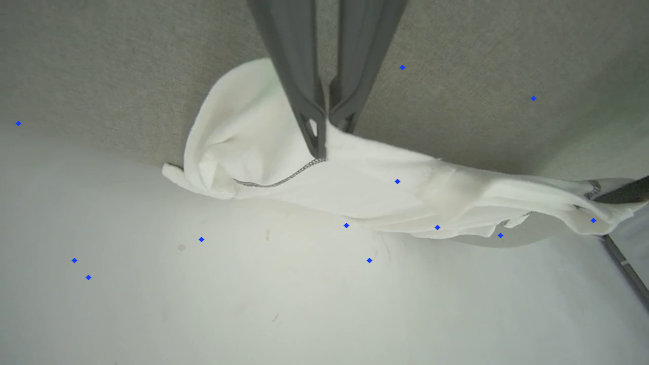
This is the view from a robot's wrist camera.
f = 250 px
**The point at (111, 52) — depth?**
17.8 cm

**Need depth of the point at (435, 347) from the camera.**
43.7 cm

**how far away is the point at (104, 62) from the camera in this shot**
18.4 cm

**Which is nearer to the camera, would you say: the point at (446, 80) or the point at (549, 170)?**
the point at (446, 80)

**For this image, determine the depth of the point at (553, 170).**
29.1 cm

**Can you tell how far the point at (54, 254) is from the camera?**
30.4 cm

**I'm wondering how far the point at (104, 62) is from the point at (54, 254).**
28.4 cm

